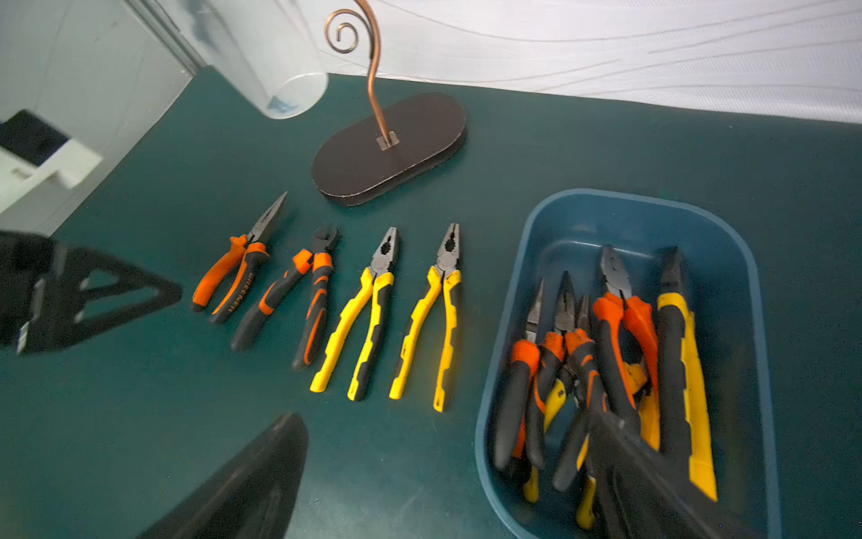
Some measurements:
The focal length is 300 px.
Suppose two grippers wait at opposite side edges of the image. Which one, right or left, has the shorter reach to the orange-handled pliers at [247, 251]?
left

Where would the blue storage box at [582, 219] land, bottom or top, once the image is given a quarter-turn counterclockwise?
top

